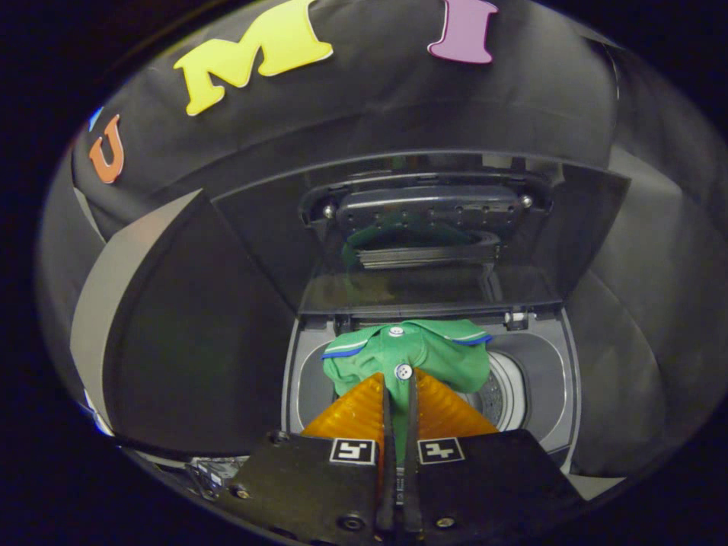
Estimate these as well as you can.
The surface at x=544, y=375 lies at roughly 215mm from the camera.
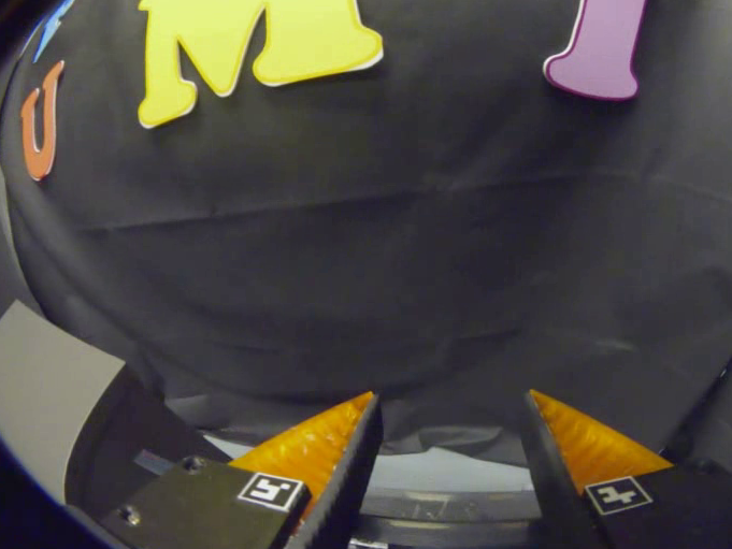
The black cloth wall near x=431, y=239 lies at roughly 464mm from the camera.
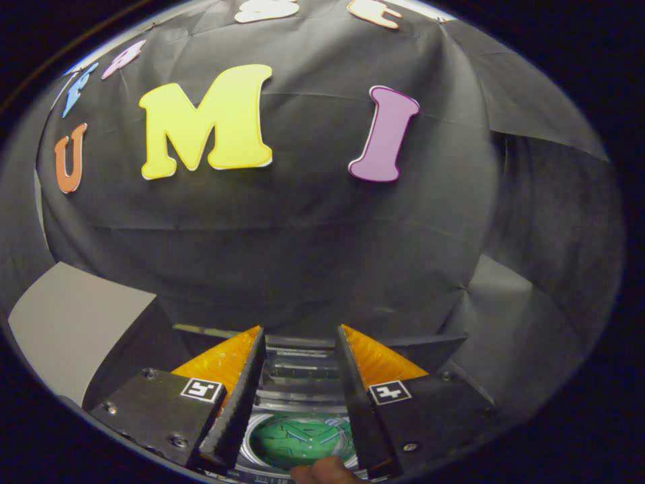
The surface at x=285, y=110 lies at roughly 382mm from the camera.
